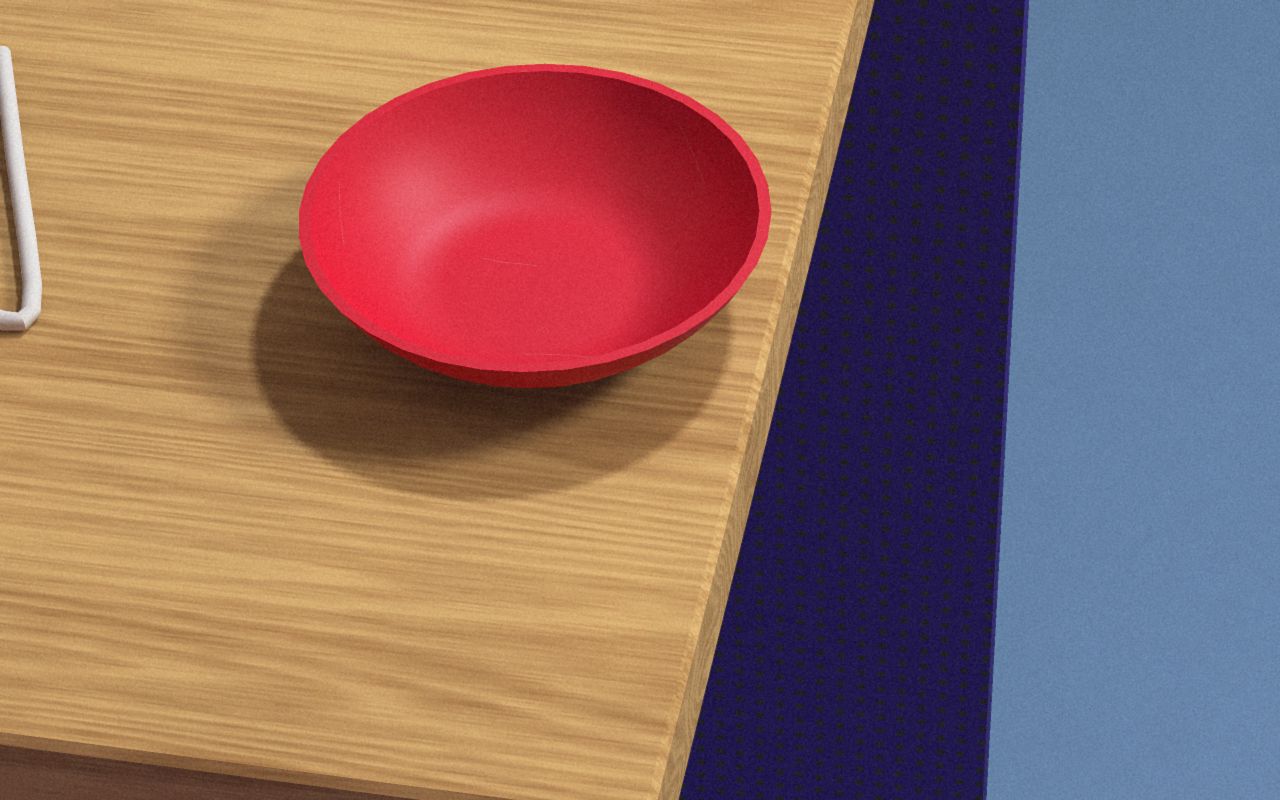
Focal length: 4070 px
### The bowl at 535,223 and the point at 1064,550: which one is nearer to the camera?
the bowl at 535,223

### Are the camera and the point at 565,298 separated by more than 0.53 m?
yes

### From where this photo was taken, how far away is the point at 292,383 in meters?
~1.007 m

### Tell me the distance from the camera to the point at 305,150. Give it in meters.
~1.073 m

### Distance from the point at 560,76 to the bowl at 535,223 in meters?
~0.039 m

